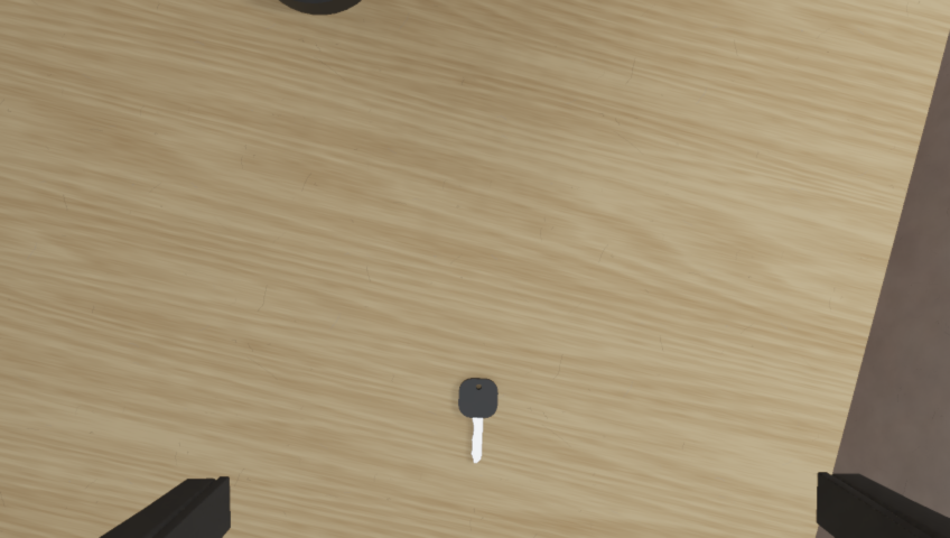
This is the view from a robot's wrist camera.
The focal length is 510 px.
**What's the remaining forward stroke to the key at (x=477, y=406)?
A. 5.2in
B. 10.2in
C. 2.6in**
B

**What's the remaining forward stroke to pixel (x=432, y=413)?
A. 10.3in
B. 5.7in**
A

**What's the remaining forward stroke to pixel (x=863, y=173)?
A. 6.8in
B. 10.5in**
B

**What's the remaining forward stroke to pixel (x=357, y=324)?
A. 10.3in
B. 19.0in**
A

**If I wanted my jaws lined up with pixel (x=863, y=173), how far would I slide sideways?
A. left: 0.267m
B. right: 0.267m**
B

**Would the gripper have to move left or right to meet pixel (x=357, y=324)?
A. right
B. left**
B

